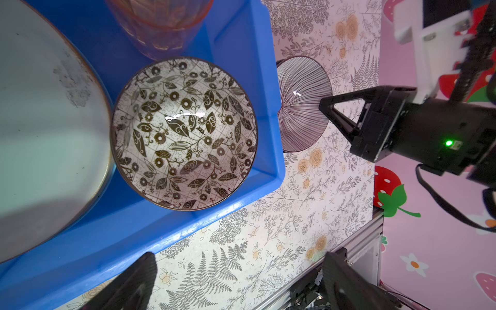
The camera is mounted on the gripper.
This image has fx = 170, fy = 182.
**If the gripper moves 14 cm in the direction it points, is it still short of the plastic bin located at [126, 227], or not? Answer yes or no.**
no

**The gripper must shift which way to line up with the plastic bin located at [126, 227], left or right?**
left

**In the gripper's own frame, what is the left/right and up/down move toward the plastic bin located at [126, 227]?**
10.8 cm to the left; 3.8 cm down

